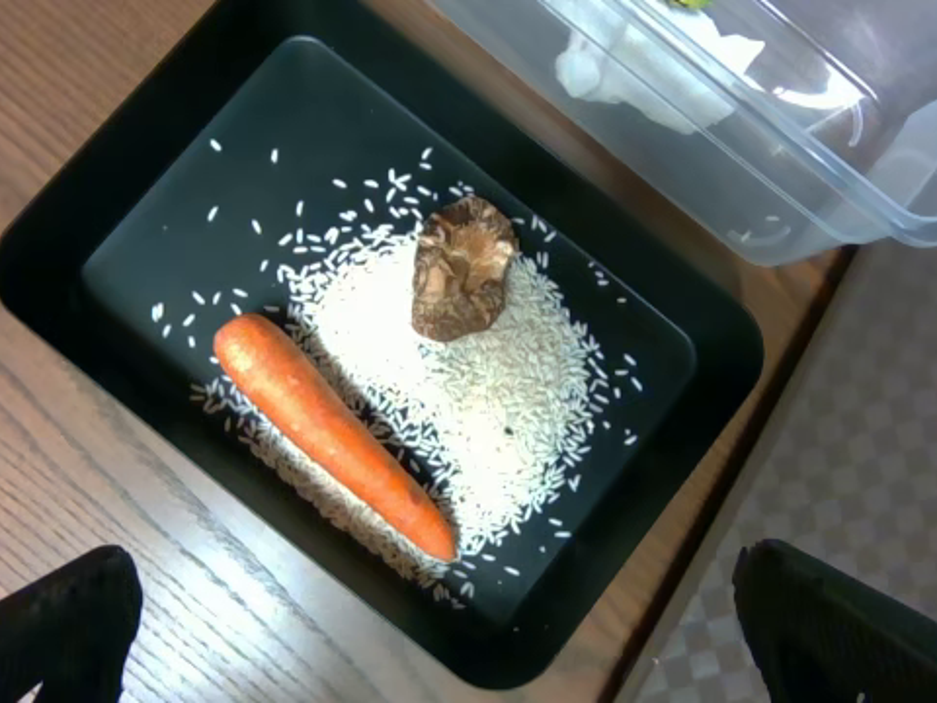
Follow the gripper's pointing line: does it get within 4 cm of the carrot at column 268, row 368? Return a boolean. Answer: false
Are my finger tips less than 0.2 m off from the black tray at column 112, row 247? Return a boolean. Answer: false
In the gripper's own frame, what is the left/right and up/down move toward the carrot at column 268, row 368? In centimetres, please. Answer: 6.8 cm left, then 4.5 cm down
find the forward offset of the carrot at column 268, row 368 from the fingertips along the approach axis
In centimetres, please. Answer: about 15.4 cm
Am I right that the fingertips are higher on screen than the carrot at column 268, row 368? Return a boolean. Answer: false
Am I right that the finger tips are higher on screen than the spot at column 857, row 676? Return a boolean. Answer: true
